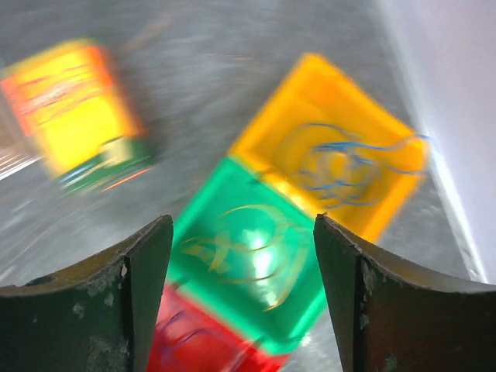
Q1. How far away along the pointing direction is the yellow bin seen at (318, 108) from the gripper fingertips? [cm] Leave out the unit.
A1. 20.0

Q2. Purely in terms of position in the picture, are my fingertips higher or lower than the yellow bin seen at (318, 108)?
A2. lower

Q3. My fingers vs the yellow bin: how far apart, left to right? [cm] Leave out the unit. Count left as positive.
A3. -8.5

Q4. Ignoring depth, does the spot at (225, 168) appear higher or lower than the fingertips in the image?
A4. higher

